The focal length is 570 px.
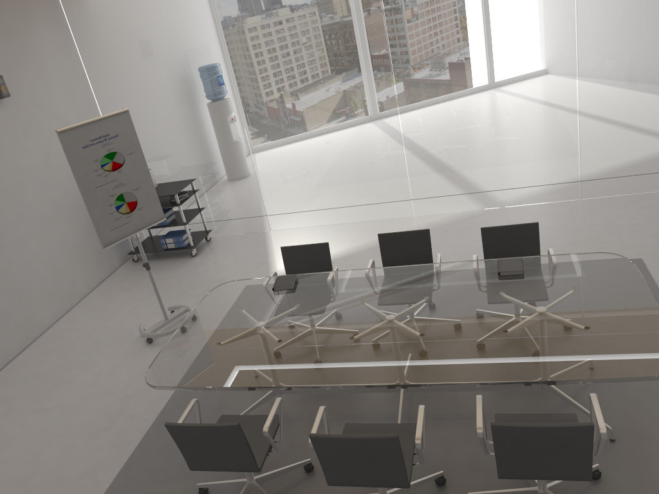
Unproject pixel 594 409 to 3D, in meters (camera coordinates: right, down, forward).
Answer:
(1.24, 0.76, 2.67)

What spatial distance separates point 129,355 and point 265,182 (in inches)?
111

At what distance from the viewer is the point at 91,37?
269 inches

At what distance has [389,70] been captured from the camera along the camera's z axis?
6264mm

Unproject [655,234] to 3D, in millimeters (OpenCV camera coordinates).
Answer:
(3068, -118, 5372)

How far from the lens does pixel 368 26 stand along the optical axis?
6107 mm

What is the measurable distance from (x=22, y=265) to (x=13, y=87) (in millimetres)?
1861

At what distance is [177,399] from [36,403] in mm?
1356

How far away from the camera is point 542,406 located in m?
3.64

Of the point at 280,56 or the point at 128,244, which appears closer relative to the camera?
the point at 280,56

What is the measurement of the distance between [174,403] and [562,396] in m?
2.82

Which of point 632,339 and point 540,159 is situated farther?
point 540,159

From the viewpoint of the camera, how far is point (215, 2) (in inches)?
250

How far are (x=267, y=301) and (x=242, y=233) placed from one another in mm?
3575

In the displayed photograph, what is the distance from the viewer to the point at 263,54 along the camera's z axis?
6.49m

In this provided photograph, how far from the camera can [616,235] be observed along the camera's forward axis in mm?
5501

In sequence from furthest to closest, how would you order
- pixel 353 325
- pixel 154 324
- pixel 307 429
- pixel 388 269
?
pixel 154 324
pixel 388 269
pixel 307 429
pixel 353 325

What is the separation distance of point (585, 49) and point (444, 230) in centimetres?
232

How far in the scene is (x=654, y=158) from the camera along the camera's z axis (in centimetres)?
607

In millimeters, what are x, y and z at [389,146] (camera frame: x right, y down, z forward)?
(692, -1171, 6635)

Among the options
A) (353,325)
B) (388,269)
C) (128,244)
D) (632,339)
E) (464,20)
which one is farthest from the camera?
(128,244)

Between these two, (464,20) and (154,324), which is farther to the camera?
(464,20)

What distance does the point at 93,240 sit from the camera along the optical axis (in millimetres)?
6952
